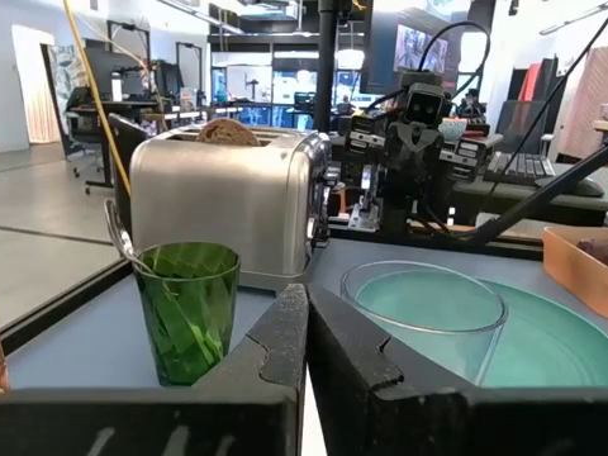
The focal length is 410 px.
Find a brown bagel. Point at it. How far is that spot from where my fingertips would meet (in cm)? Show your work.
Where the fingertips would meet: pixel (314, 303), depth ≈ 11.0 cm
Brown bagel: pixel (228, 131), depth ≈ 54.0 cm
Ahead = object depth − fingertip depth = 54.0 − 11.0 = 43.0 cm
Right of the fingertips ≈ -7.2 cm
Down from the fingertips ≈ -15.1 cm
Distance = √(ahead² + right² + down²) = √(43.0² + (-7.2)² + (-15.1)²) = 46.1 cm
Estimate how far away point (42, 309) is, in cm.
46.3
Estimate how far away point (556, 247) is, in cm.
63.6
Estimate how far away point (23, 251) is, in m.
3.20
